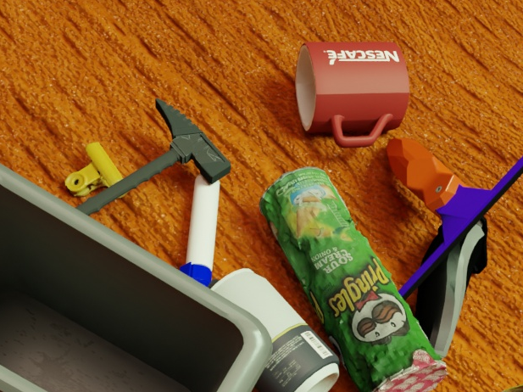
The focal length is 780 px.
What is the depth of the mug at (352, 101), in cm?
79.0
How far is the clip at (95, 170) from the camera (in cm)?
70.6
